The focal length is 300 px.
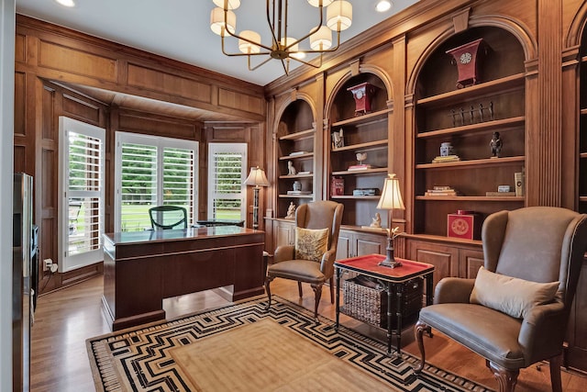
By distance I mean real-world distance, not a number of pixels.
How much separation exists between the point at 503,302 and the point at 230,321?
2.24m

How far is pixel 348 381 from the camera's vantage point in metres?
2.00

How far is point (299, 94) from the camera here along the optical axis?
4820mm

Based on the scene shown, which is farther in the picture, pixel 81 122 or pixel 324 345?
pixel 81 122

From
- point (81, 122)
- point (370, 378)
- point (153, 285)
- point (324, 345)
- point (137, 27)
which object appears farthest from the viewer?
point (81, 122)

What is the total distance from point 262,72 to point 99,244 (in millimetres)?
3588

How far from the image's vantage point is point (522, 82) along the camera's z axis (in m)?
2.69

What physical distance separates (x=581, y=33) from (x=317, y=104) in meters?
2.84

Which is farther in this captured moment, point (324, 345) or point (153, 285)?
point (153, 285)

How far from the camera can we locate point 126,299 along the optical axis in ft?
9.09

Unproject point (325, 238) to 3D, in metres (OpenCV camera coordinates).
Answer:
(0.35, 0.47, 3.39)

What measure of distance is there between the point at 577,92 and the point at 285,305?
124 inches

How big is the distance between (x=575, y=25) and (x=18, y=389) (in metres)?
3.87

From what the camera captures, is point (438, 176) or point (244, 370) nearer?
point (244, 370)

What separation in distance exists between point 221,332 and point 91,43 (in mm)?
3771

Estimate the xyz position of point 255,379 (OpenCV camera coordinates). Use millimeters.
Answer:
(-254, 1226, 2027)

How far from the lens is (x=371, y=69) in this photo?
146 inches

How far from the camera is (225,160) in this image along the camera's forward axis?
5676 mm

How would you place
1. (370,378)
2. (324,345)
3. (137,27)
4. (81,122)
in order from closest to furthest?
(370,378)
(324,345)
(137,27)
(81,122)

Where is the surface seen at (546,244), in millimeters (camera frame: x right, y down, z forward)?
(1653, 318, 1984)

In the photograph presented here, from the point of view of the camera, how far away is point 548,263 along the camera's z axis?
195 cm

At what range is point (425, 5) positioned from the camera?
10.00ft

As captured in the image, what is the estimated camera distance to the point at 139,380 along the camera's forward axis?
1.99 meters
